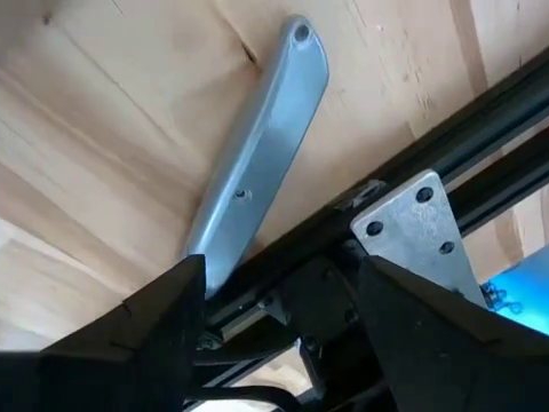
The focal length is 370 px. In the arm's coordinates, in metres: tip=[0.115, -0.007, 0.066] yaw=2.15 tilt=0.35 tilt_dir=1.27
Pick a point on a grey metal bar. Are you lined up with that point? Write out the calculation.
Grey metal bar: pixel (262, 172)
Going straight down, the gripper lands at: (232, 151)
Offset right in the picture ≈ 0.013 m
Offset up in the picture ≈ -0.011 m
Picture right, in the arm's axes = (cos(yaw), sin(yaw)) = (cos(2.15), sin(2.15)) = (-0.547, 0.837)
Picture up, in the arm's axes = (-sin(yaw), cos(yaw)) = (-0.837, -0.547)
Move = offset right * picture right + offset up * picture up = 0.013 * (-0.547, 0.837) + (-0.011) * (-0.837, -0.547) = (0.002, 0.017) m
Goal = tip + move = (0.115, -0.007) + (0.002, 0.017) = (0.117, 0.010) m
Length of the move = sqrt(0.002^2 + 0.017^2) = 0.017 m
Lined up (within 0.02 m)? 0.017 < 0.02, so yes
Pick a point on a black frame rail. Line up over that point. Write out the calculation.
Black frame rail: pixel (525, 149)
Going straight down, the gripper lands at: (232, 151)
Offset right in the picture ≈ 0.172 m
Offset up in the picture ≈ -0.020 m
Picture right, in the arm's axes = (cos(yaw), sin(yaw)) = (cos(2.15), sin(2.15)) = (-0.547, 0.837)
Picture up, in the arm's axes = (-sin(yaw), cos(yaw)) = (-0.837, -0.547)
Move = offset right * picture right + offset up * picture up = 0.172 * (-0.547, 0.837) + (-0.020) * (-0.837, -0.547) = (-0.077, 0.155) m
Goal = tip + move = (0.115, -0.007) + (-0.077, 0.155) = (0.038, 0.148) m
Length of the move = sqrt((-0.077)^2 + 0.155^2) = 0.173 m
Lined up before moving (within 0.02 m)? 0.173 >= 0.02, so no
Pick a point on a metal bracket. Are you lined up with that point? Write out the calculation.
Metal bracket: pixel (405, 223)
Going straight down, the gripper lands at: (232, 151)
Offset right in the picture ≈ 0.091 m
Offset up in the picture ≈ -0.047 m
Picture right, in the arm's axes = (cos(yaw), sin(yaw)) = (cos(2.15), sin(2.15)) = (-0.547, 0.837)
Picture up, in the arm's axes = (-sin(yaw), cos(yaw)) = (-0.837, -0.547)
Move = offset right * picture right + offset up * picture up = 0.091 * (-0.547, 0.837) + (-0.047) * (-0.837, -0.547) = (-0.010, 0.102) m
Goal = tip + move = (0.115, -0.007) + (-0.010, 0.102) = (0.105, 0.095) m
Length of the move = sqrt((-0.010)^2 + 0.102^2) = 0.102 m
Lined up (within 0.02 m)? 0.102 >= 0.02, so no
